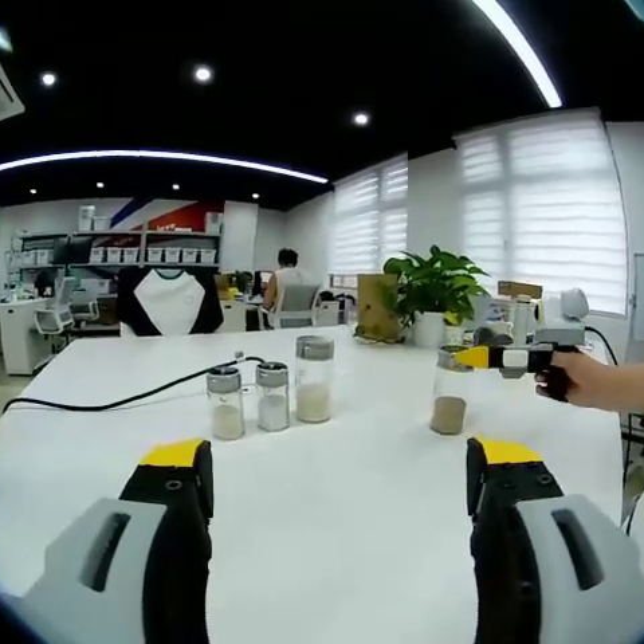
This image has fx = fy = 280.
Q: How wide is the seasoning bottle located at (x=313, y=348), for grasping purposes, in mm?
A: I'd say 49 millimeters.
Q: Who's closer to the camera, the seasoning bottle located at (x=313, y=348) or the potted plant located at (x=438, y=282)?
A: It's the seasoning bottle.
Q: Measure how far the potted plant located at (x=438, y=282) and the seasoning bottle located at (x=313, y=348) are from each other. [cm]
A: Close to 63.3 centimeters.
